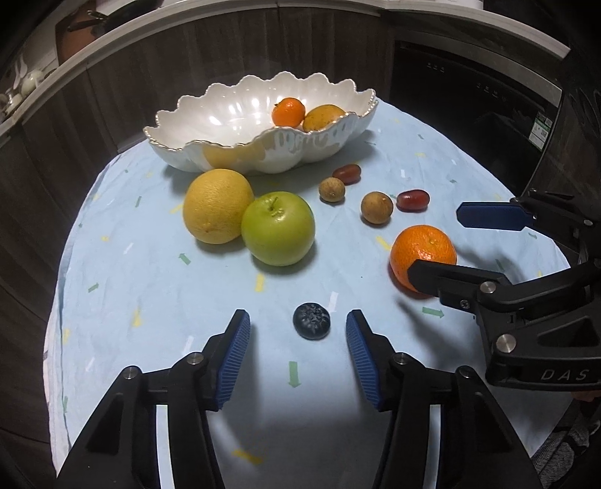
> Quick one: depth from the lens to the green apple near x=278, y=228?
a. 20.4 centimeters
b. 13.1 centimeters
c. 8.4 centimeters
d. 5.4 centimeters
b
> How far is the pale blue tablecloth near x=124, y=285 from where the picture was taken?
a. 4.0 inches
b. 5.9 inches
b
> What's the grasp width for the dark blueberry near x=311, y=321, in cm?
2.0 centimeters
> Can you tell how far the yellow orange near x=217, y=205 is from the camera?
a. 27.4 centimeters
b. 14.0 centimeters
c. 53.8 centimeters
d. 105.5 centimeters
b
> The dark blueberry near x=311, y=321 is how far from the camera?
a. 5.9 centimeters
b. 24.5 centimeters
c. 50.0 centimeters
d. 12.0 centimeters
d
